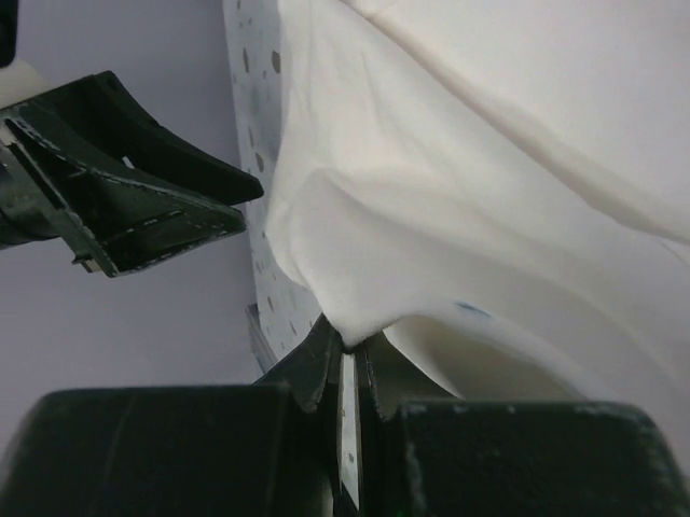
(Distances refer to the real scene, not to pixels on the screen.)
A straight line from pixel (559, 348) to pixel (412, 418) would be four inches long.
The distance between the lens and pixel (559, 348) is four inches.
From where the picture was taken, pixel (1, 282) is about sixteen inches away.
In camera coordinates, pixel (234, 136) has a depth of eighteen inches.
The depth gap between pixel (412, 418) and the farther pixel (353, 142) is six inches.
Judging by eye, pixel (219, 129) is seventeen inches from the camera.
